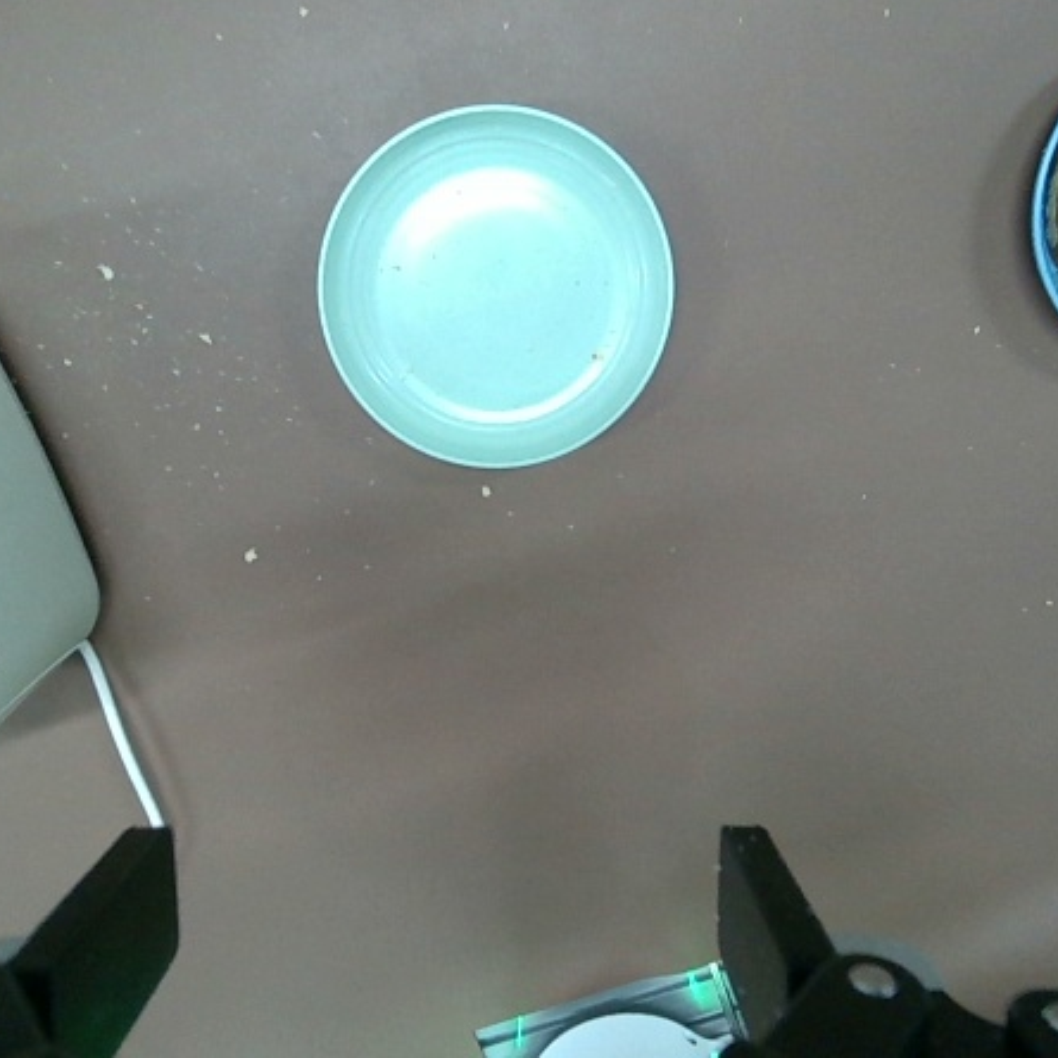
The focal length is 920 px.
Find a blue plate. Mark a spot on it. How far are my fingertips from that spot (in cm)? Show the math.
Where the fingertips would meet: at (451, 845), depth ≈ 16.4 cm
Blue plate: at (493, 279), depth ≈ 52.6 cm
Forward = object depth − fingertip depth = 52.6 − 16.4 = 36.2 cm
Right of the fingertips ≈ 0.1 cm
Down from the fingertips ≈ -18.7 cm
Straight-line distance = √(forward² + right² + down²) = √(36.2² + 0.1² + (-18.7)²) = 40.7 cm
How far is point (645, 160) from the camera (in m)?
0.517
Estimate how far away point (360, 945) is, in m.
0.645
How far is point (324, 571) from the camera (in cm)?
57.2
